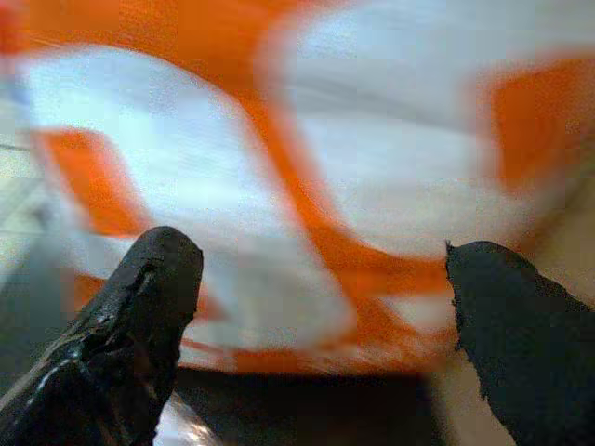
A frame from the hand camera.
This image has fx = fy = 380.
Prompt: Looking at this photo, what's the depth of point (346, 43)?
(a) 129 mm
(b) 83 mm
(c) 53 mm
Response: (a)

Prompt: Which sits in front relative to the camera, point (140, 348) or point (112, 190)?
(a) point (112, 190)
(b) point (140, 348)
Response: (b)

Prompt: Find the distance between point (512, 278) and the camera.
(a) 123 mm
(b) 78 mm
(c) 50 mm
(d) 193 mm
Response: (b)

